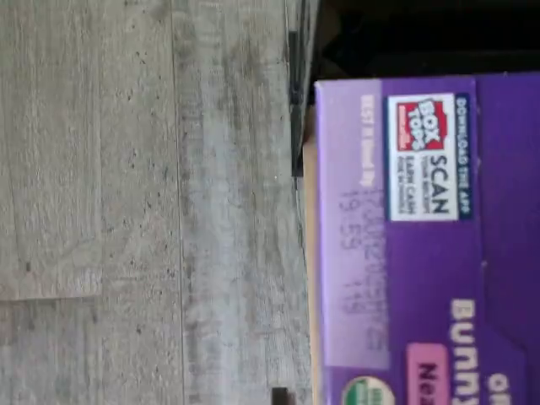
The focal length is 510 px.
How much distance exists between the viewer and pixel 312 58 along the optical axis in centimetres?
17.2

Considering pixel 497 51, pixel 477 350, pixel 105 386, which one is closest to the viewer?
pixel 477 350

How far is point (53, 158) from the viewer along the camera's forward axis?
0.378 metres

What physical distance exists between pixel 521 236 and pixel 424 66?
17.7cm

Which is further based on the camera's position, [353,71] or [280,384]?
[280,384]

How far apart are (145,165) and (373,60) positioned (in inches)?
7.70

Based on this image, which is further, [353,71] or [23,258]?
[23,258]

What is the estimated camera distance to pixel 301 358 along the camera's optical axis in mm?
365

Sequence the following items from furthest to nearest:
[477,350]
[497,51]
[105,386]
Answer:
[105,386], [497,51], [477,350]

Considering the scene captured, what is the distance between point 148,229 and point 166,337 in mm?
79

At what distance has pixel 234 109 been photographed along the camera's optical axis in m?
0.383

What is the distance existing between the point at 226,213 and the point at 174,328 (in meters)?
0.091

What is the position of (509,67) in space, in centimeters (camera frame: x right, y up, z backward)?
(11.4, 7.1, -25.2)

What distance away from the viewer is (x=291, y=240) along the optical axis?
37.3cm

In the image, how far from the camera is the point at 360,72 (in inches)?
10.23

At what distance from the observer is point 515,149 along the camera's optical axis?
3.93 inches

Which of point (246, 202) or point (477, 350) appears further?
point (246, 202)

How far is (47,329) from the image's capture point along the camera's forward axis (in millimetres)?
366

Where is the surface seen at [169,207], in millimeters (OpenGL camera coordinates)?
(-80, 3, -375)

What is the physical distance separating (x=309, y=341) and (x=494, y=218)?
0.929 feet

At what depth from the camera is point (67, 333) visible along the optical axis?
0.365 m

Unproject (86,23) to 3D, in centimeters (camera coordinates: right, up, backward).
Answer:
(-14.5, 14.3, -38.8)

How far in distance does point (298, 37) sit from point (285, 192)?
0.363 feet
